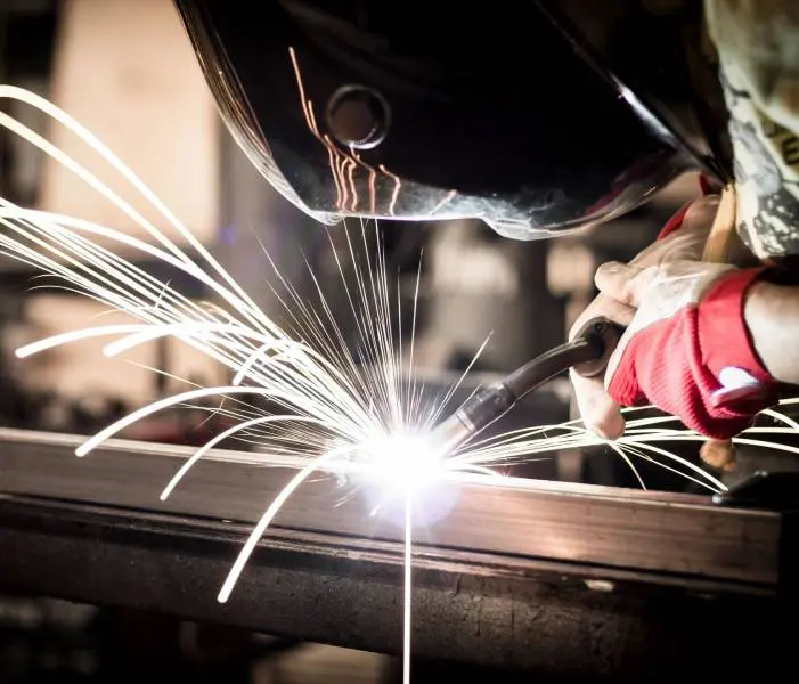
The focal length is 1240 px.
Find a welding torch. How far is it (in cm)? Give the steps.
Position in the image: (587, 358)
Endpoints: (437, 445), (740, 244)
Apparent size = sqrt((740 - 437)^2 + (445 - 244)^2) = 364 px
Physical size: about 22.0 cm
Depth = focal length * physical size / apparent size = 1240 * 22.0 / 364 = 74.9 cm
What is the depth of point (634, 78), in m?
0.680
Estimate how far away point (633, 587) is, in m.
0.765
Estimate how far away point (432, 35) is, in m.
0.702
